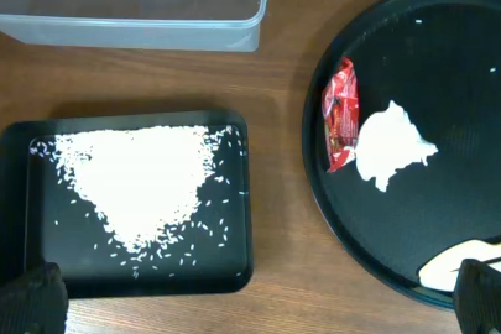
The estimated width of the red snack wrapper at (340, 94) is 1.5 inches.
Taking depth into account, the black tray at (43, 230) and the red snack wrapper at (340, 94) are 14.1 inches apart.
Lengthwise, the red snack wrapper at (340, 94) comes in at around 4.0 inches.
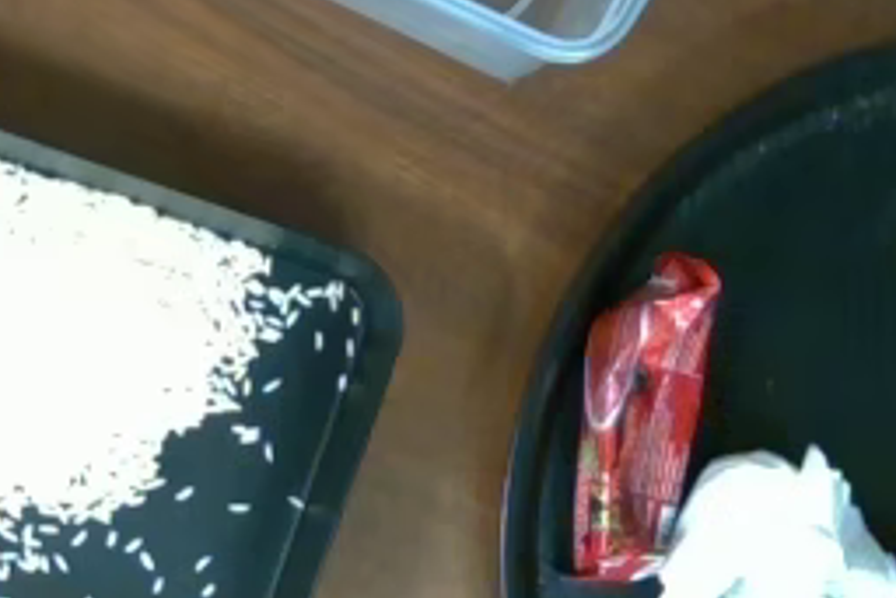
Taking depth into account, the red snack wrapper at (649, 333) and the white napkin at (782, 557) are 3.3 inches apart.
